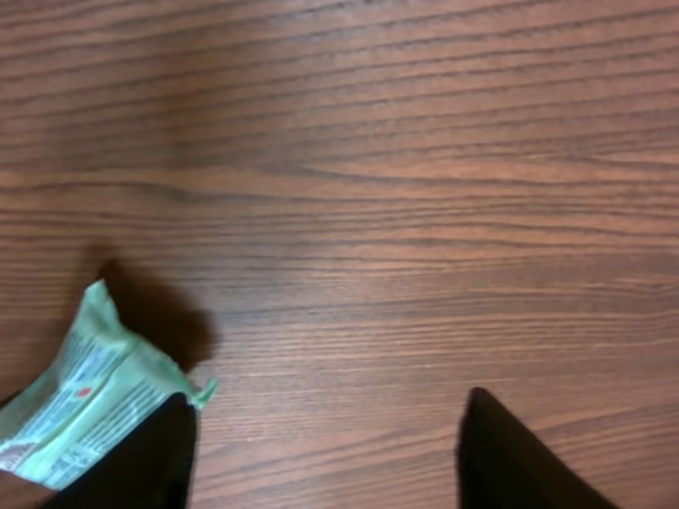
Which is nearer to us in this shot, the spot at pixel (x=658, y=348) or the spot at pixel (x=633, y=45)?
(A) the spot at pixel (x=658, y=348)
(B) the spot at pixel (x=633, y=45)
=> B
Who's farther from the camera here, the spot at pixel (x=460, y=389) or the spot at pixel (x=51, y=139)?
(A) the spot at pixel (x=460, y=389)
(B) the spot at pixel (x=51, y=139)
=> A
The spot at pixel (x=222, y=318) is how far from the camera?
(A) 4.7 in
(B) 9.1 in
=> B
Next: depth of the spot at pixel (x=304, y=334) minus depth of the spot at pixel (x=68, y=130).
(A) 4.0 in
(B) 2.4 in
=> B
